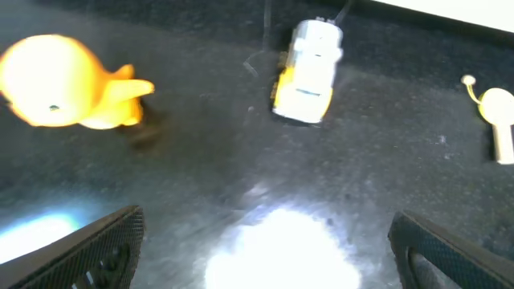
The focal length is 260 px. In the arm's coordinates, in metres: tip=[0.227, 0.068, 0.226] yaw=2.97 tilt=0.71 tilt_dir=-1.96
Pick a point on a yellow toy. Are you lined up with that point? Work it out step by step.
Yellow toy: at (61, 91)
Going straight down, the gripper lands at: (228, 215)
Offset right in the image ≈ -0.131 m
Offset up in the image ≈ 0.090 m
Image right, in the arm's axes = (cos(yaw), sin(yaw)) = (cos(2.97), sin(2.97)) = (-0.985, 0.171)
Image up, in the arm's axes = (-sin(yaw), cos(yaw)) = (-0.171, -0.985)
Move = offset right × image right + offset up × image up = -0.131 × (-0.985, 0.171) + 0.090 × (-0.171, -0.985) = (0.114, -0.111) m
Goal = tip + move = (0.227, 0.068) + (0.114, -0.111) = (0.341, -0.043) m
Distance to move = √(0.114² + (-0.111)²) = 0.159 m
Lined up (within 0.02 m)? 0.159 ≥ 0.02, so no
